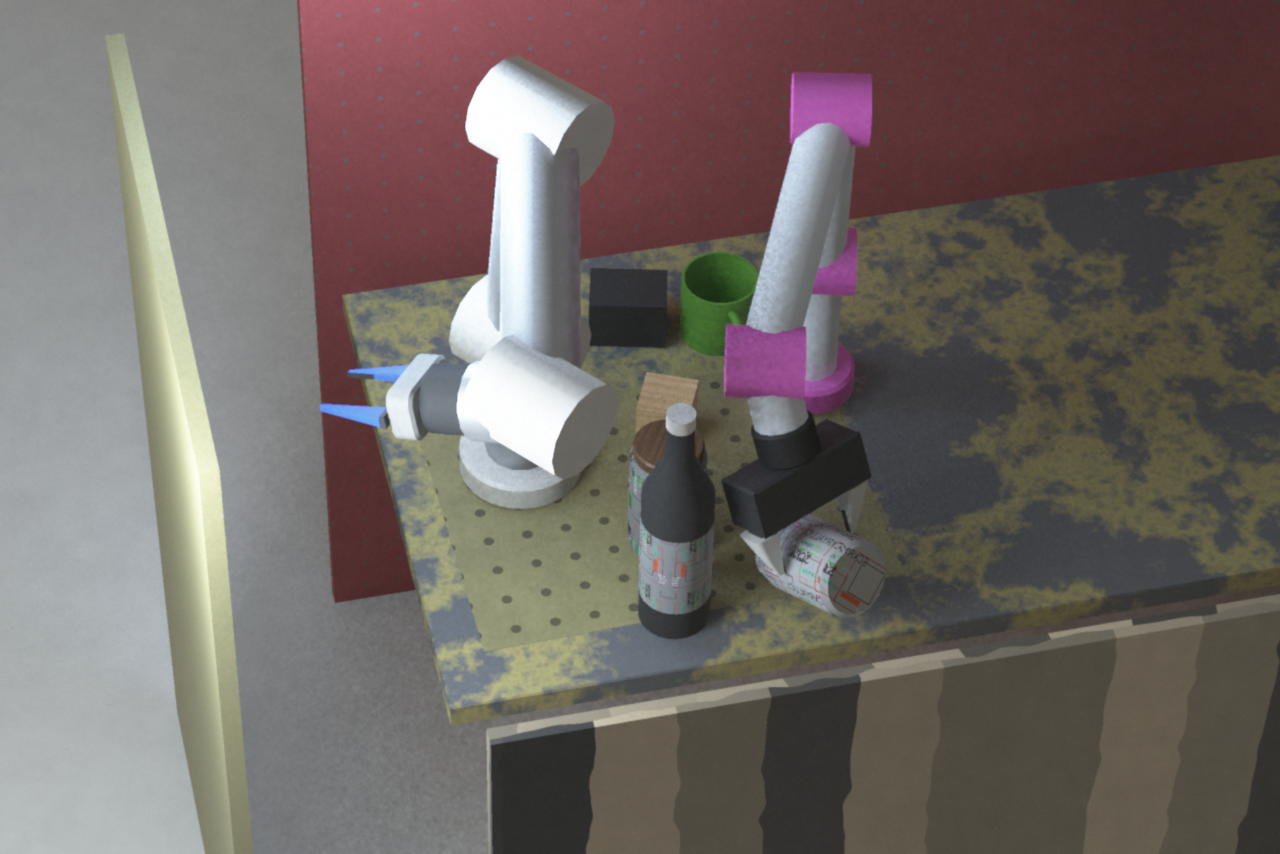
depth of the mug @ (x=715, y=299)
I need it in meters.
4.37 m.
what depth is the box @ (x=628, y=307) at
I need it in meters.
4.28 m.
If I'm looking through this camera, how far away is the jar @ (x=828, y=567), in meters?
3.94 m.
